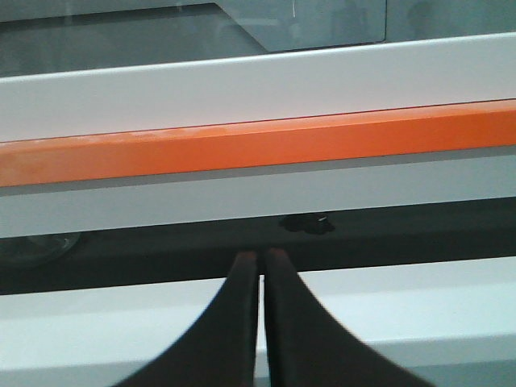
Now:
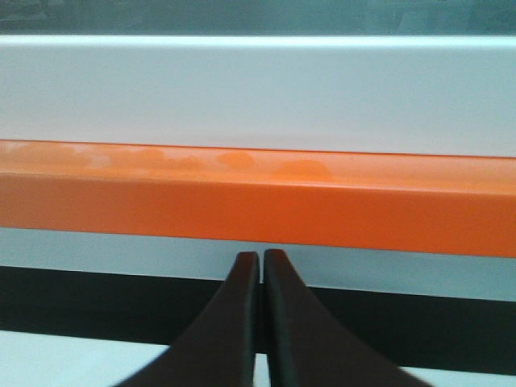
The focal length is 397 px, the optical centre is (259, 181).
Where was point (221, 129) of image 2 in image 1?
[162, 117]
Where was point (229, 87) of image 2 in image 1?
[164, 91]
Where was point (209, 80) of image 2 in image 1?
[153, 89]
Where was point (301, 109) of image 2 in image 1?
[204, 100]
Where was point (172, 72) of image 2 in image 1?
[133, 86]
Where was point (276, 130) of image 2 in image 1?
[193, 113]
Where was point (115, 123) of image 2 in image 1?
[101, 120]
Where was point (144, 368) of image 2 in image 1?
on the gripper
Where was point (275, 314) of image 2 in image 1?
on the gripper
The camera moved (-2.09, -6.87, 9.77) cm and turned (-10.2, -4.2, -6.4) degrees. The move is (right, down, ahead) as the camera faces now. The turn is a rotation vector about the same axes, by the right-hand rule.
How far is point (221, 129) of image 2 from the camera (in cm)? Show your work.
Same point in image 1: (162, 117)
Lens distortion: small
Corrected for the turn = (162, 117) rotated by (10.2, 4.2, 6.4) degrees = (200, 34)
Disparity in y = 34 - 129 = -95 px
Pixels from centre = 34 - 181 = -147 px
Depth = (focal length × move down - pixels from centre × move ahead) / disparity = (397 × (-6.87) - (-147) × 9.77) / (-95) = (-2727.39 - (-1436.19)) / (-95) = -1291.2 / (-95) = 13.6 cm
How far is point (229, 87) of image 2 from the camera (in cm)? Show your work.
Same point in image 1: (164, 91)
Lens distortion: small
Corrected for the turn = (164, 91) rotated by (10.2, 4.2, 6.4) degrees = (205, 6)
Disparity in y = 6 - 87 = -81 px
Pixels from centre = 6 - 181 = -175 px
Depth = (focal length × move down - pixels from centre × move ahead) / disparity = (397 × (-6.87) - (-175) × 9.77) / (-81) = (-2727.39 - (-1709.75)) / (-81) = -1017.64 / (-81) = 12.6 cm
